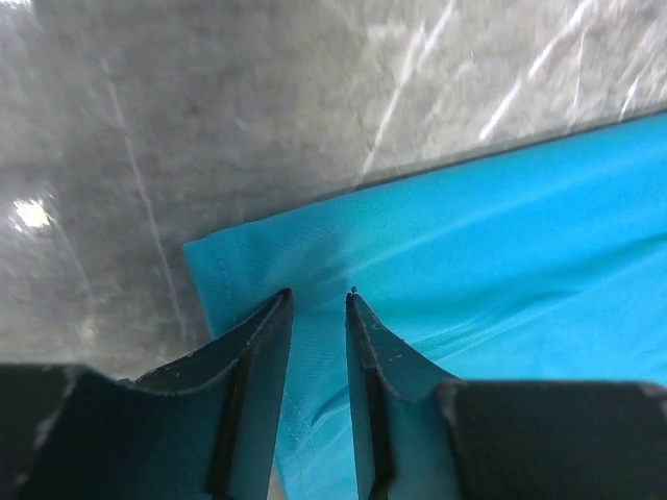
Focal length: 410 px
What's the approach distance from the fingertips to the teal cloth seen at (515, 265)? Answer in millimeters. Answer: 40
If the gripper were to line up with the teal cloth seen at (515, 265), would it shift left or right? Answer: right
